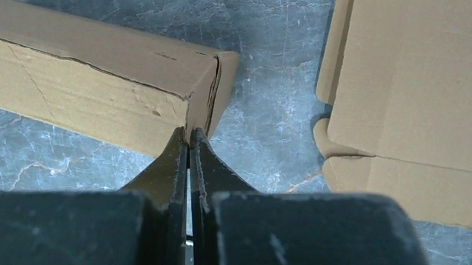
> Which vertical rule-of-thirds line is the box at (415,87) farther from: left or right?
Left.
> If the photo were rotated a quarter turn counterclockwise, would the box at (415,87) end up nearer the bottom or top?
Top.
